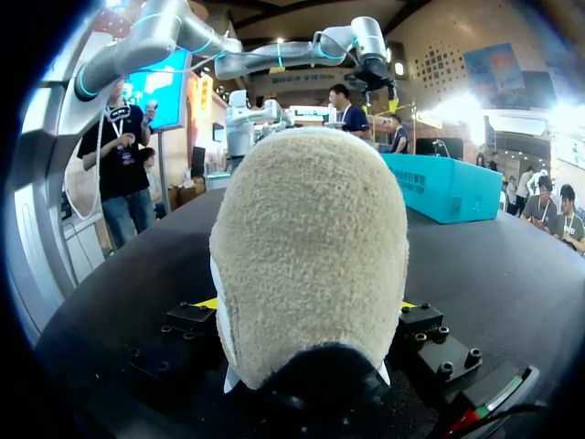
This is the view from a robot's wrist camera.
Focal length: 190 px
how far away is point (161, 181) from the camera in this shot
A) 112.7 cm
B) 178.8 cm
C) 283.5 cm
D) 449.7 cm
A)
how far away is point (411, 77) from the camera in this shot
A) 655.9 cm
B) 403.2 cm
B)
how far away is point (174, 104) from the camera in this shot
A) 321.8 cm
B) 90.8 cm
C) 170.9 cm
B)
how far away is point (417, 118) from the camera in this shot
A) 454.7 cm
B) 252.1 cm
A)
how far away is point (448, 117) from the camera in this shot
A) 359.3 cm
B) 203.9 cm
A)
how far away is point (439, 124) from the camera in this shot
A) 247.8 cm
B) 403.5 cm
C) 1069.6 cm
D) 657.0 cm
B)
